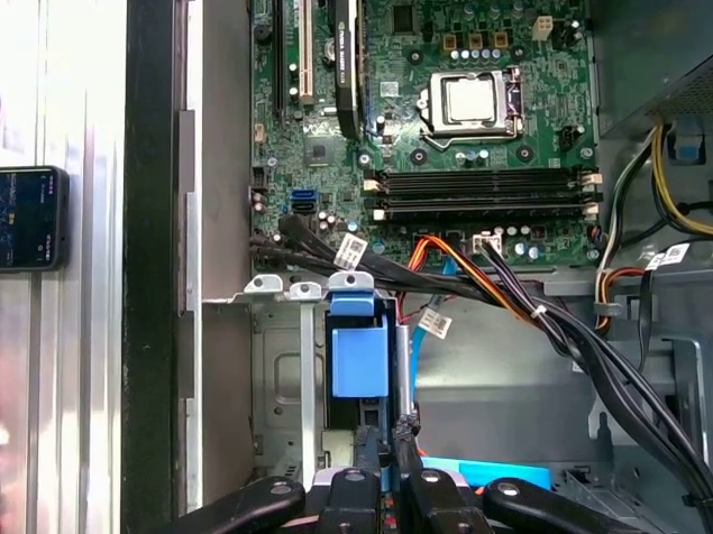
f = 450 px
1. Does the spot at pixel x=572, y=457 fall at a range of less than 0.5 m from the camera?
Yes.
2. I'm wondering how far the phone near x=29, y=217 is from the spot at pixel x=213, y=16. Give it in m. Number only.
0.211
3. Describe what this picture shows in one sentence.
A black gripper reaches into an open computer case with a circuit board, bundles of cables and a blue plastic part, while a phone lies off to the left.
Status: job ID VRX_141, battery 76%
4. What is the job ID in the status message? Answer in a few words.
The job ID is VRX_141.
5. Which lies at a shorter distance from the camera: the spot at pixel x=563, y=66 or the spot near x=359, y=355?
spot near x=359, y=355
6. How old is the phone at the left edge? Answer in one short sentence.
I can't tell the phone's age from the photo.
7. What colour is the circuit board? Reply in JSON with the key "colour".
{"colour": "green"}
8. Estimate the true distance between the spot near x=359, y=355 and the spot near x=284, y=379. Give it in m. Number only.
0.171
